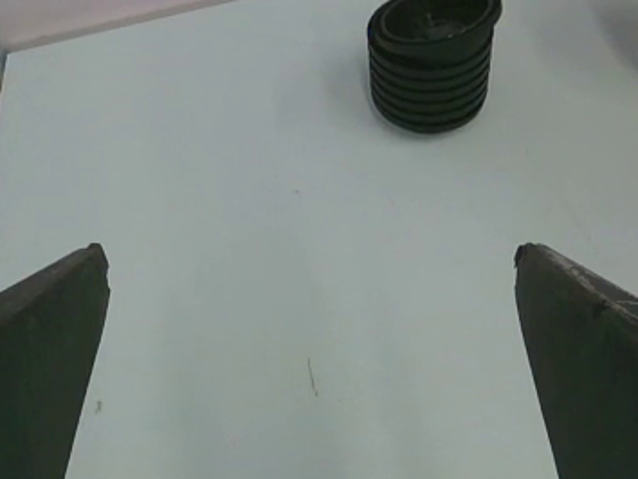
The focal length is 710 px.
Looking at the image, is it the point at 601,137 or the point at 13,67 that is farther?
the point at 13,67

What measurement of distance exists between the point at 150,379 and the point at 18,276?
14.3 cm

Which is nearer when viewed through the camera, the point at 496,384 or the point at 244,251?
the point at 496,384

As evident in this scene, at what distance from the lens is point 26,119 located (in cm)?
61.6

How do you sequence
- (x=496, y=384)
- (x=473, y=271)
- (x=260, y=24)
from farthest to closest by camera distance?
(x=260, y=24) → (x=473, y=271) → (x=496, y=384)

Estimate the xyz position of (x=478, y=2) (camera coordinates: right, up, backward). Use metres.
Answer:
(0.113, 0.168, -0.485)

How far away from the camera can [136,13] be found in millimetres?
687

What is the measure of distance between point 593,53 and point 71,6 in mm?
487

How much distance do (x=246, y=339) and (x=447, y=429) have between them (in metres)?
0.141

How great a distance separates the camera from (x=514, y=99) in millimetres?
544

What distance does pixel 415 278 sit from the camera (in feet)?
1.562

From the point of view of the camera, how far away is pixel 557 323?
0.125 metres

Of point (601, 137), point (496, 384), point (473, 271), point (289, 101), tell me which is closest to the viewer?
point (496, 384)

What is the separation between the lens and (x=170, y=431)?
44.7 centimetres

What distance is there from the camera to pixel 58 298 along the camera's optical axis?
122mm

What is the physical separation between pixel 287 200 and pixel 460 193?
12.7cm

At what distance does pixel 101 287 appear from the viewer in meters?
0.148

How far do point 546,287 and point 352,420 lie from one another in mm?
320

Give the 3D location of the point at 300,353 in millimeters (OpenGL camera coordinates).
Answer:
(-12, -73, -461)

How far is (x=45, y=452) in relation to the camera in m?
0.119

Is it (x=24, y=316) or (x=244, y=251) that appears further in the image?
(x=244, y=251)

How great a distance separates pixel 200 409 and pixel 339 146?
221 mm

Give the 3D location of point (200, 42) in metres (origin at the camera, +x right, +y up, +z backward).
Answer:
(-0.109, 0.182, -0.636)
